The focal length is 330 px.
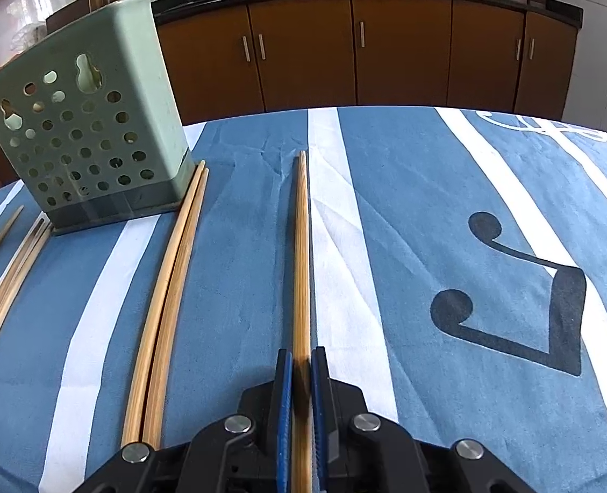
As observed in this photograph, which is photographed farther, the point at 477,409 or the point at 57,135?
the point at 57,135

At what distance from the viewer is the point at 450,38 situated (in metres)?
1.092

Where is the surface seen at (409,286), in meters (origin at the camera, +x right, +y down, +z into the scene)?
(0.051, 0.019, 0.154)

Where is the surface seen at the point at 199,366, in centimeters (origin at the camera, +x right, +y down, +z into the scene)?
(-4.6, 5.2, 13.4)

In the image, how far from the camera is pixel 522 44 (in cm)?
105.8

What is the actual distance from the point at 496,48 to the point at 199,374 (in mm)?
1625

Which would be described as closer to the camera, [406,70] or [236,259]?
[236,259]

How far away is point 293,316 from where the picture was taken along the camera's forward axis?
14.9cm

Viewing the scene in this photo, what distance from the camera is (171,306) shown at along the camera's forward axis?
153 millimetres

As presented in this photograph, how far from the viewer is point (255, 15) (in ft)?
3.352

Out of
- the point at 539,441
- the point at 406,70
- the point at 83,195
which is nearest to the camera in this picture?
the point at 539,441

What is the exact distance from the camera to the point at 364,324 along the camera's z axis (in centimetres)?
14.2

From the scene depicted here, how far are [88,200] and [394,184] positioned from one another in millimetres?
218

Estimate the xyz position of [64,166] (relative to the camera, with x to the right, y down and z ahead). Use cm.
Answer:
(-16.5, -5.9, 18.3)

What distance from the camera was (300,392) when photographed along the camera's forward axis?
118 mm

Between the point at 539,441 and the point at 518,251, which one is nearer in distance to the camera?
the point at 539,441

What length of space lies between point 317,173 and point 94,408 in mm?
200

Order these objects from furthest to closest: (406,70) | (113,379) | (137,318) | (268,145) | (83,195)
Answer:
(406,70) > (268,145) > (83,195) > (137,318) > (113,379)

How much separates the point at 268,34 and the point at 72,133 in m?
1.178

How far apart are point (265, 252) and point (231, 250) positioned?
2.0 centimetres

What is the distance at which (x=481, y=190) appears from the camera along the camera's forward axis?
20.7 cm

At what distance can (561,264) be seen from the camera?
15.4 centimetres

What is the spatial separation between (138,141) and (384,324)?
0.175 m
